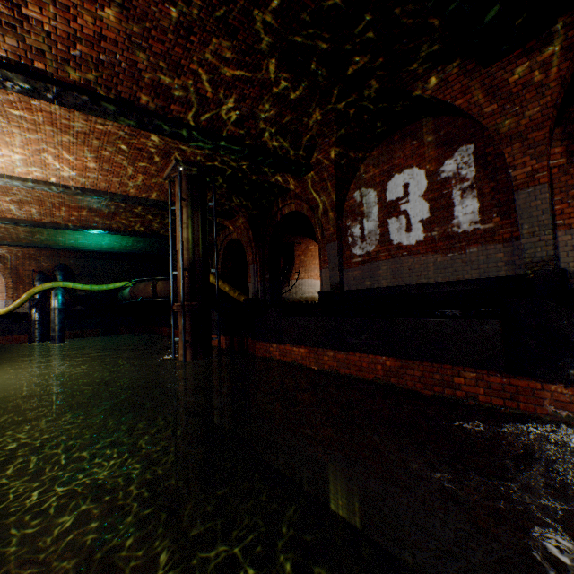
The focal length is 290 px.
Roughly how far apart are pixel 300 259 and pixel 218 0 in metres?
15.4

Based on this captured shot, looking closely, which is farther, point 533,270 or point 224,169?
point 224,169

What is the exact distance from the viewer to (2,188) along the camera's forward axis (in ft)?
32.2

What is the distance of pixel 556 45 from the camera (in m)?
4.45

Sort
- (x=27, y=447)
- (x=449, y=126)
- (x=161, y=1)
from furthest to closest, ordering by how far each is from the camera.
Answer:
(x=27, y=447)
(x=449, y=126)
(x=161, y=1)

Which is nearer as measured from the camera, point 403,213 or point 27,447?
point 403,213

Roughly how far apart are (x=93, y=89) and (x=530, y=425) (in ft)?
28.6

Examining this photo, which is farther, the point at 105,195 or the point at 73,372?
the point at 73,372

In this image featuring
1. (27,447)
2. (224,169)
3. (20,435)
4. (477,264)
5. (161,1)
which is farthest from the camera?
(20,435)

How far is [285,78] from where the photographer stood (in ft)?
18.5

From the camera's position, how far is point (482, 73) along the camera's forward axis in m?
5.11

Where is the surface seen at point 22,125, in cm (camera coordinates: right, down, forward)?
(-612, -375, 664)

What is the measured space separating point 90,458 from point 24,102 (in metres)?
12.2

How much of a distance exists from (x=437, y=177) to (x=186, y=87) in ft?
18.9

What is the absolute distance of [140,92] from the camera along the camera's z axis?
549 centimetres

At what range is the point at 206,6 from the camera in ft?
13.9

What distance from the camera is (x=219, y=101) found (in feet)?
19.6

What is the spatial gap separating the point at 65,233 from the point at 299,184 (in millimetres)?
13928

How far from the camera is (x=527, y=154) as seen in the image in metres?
5.22

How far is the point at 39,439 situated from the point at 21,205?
34.7 ft

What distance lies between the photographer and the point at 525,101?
5.03 m

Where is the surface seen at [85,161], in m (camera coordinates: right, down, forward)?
(-5.80, -3.60, 8.27)

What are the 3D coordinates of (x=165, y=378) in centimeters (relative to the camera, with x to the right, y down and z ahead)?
(-746, 564, 1761)
